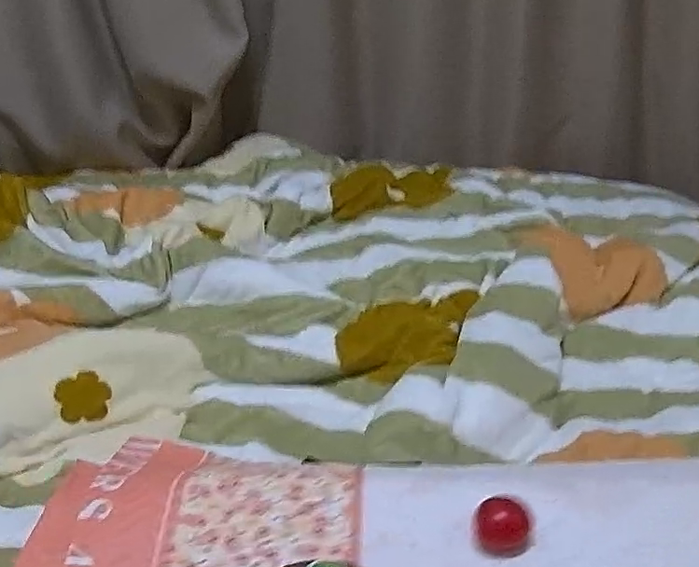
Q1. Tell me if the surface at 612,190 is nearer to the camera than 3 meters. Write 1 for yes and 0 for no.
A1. 1

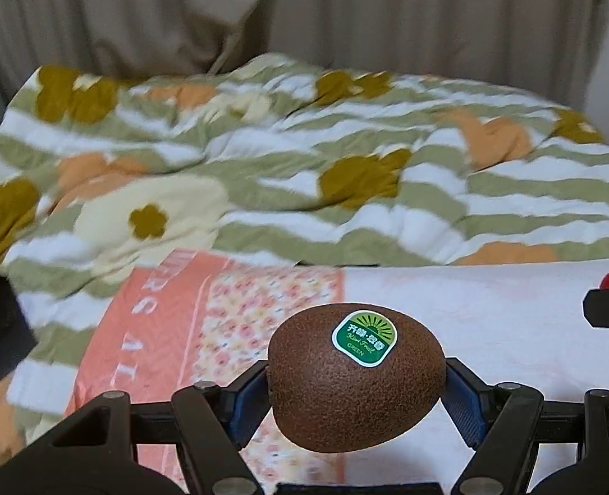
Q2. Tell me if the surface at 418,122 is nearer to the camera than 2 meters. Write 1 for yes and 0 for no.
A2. 1

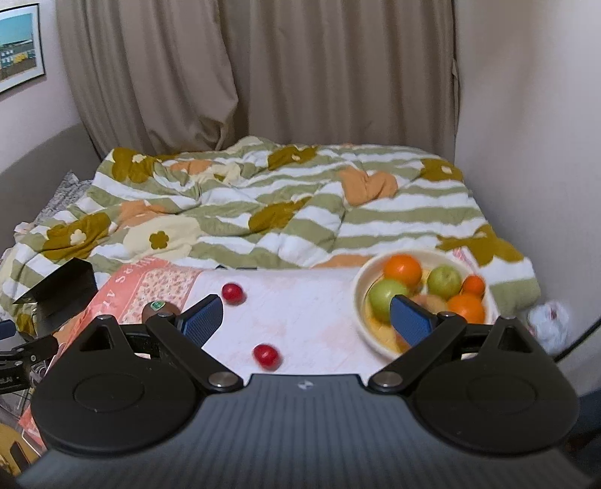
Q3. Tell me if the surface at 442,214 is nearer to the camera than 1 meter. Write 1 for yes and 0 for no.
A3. 1

